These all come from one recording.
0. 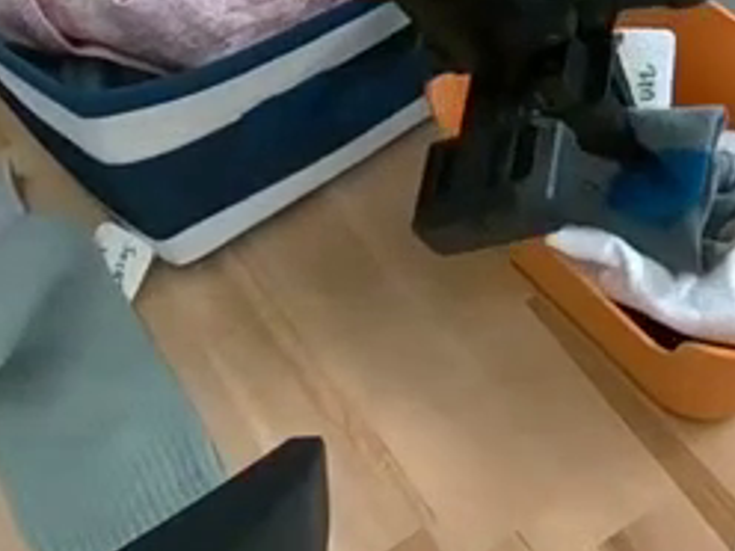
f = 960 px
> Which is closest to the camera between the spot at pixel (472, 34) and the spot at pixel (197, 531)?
spot at pixel (197, 531)
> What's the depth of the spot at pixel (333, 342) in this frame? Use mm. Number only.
438
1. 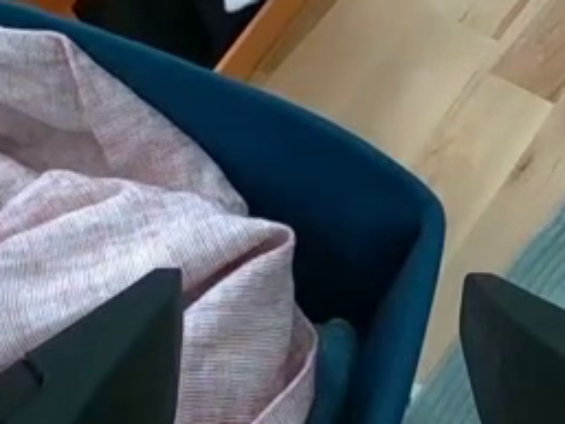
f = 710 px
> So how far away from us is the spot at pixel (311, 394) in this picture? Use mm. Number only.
201
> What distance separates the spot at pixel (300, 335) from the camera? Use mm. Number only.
208
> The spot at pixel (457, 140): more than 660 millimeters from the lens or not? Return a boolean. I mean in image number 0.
False
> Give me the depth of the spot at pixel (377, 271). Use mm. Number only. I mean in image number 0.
460
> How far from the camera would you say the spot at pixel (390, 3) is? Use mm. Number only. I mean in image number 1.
412
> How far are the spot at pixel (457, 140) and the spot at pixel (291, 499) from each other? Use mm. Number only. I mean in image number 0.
246
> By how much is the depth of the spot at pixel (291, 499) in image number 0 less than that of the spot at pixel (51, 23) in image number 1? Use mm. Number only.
163
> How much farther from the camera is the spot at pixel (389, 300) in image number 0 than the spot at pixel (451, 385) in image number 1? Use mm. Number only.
145
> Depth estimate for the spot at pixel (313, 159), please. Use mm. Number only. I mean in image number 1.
232
